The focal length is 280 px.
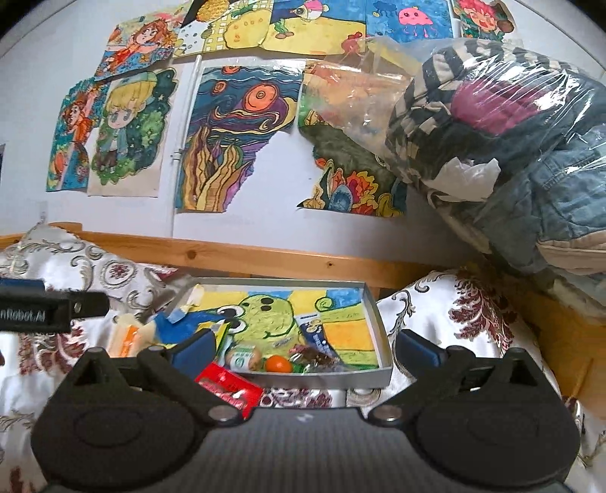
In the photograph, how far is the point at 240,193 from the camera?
0.60m

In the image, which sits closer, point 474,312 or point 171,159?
point 474,312

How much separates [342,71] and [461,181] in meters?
0.43

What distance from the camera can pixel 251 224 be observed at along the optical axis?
0.61 meters

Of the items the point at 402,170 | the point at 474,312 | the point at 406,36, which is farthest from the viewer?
the point at 406,36

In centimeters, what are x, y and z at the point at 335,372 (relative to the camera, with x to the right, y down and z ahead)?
(3.5, 13.1, 32.1)

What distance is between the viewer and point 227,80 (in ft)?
1.84

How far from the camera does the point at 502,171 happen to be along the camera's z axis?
0.27 m

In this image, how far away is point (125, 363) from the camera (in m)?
0.07

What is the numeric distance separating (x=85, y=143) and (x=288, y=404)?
2.822ft

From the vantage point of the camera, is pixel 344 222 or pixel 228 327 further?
pixel 344 222

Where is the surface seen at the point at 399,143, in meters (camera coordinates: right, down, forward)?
(0.135, -0.172, 0.366)

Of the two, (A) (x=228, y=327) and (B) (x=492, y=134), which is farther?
(A) (x=228, y=327)

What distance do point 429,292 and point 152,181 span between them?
25.66 inches

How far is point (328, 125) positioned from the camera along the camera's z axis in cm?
56.8

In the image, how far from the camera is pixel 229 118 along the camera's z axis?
1.887ft

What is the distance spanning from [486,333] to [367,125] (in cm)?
35.9

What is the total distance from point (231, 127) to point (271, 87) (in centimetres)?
13.4

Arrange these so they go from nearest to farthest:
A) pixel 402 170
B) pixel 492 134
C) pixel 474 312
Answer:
pixel 492 134, pixel 474 312, pixel 402 170

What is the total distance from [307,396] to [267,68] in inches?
26.79

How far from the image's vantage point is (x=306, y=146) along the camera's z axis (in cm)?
58.5

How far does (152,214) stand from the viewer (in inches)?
24.04

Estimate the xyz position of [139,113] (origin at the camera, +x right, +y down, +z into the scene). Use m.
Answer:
(-0.443, -0.394, 0.571)
